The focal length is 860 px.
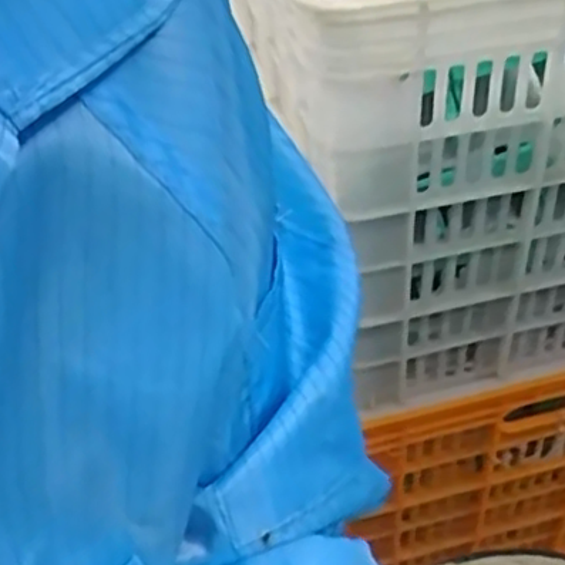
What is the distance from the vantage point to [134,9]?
201 millimetres

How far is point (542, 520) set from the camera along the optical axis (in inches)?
39.01

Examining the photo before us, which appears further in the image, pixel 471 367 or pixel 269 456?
pixel 471 367

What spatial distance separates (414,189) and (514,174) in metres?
0.078

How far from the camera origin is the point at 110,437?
0.216m

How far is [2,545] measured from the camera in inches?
8.03

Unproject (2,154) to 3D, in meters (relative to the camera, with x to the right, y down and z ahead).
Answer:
(-0.053, -0.024, 0.170)

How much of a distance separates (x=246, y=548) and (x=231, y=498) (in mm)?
19

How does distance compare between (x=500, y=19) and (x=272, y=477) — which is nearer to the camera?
(x=272, y=477)

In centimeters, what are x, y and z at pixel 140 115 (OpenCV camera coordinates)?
(-3.2, -3.8, 19.9)

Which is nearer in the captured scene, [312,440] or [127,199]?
[127,199]

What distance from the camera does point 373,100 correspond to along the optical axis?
1.813 ft

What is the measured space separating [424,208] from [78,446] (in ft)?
1.466

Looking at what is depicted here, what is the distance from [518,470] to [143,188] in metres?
0.776

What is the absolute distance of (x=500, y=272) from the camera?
68.9 cm

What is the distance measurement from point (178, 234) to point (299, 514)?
134 mm

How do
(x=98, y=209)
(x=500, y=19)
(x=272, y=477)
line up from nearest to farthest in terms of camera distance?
(x=98, y=209)
(x=272, y=477)
(x=500, y=19)

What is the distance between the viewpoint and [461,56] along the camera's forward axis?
0.544 m

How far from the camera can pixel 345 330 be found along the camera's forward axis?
0.324 meters

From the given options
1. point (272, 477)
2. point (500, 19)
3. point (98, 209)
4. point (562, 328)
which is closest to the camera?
point (98, 209)

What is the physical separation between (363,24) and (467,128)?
0.423ft

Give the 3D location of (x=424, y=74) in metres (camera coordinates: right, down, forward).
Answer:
(0.091, -0.133, 0.548)

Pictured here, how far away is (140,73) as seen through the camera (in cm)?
20.3
